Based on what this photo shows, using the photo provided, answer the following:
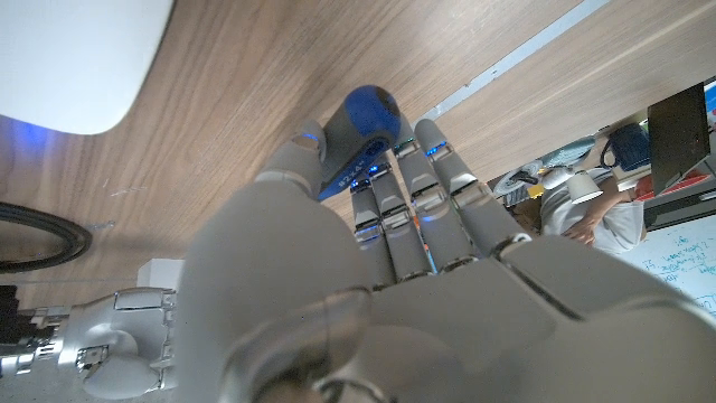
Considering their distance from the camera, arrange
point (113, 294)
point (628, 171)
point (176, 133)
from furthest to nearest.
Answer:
point (628, 171), point (113, 294), point (176, 133)

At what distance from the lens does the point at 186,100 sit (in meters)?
0.188

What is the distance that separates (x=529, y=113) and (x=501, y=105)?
0.177 ft

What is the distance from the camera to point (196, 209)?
0.330 meters

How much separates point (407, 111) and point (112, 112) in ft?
0.753

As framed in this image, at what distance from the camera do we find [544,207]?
1370mm

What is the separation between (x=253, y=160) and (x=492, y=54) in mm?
245

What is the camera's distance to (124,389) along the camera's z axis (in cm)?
27.1

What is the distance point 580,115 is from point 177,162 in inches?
19.11

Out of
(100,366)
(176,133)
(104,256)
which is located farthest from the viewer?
(104,256)

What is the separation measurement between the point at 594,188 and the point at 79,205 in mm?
1248

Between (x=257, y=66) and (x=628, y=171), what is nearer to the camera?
(x=257, y=66)

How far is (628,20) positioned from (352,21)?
239 mm

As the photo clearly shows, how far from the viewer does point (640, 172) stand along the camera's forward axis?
29.83 inches

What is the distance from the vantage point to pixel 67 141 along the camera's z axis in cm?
19.9

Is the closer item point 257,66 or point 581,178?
point 257,66

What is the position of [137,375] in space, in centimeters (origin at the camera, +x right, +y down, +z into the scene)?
(-25.0, 16.7, 27.9)

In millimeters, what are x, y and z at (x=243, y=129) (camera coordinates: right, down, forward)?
(-106, -71, 226)

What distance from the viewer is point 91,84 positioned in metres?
0.145

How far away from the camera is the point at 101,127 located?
0.164 meters

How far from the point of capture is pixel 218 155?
0.812 ft

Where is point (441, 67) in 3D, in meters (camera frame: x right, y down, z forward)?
(0.070, -0.115, 0.212)

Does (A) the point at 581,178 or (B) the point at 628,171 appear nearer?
(B) the point at 628,171
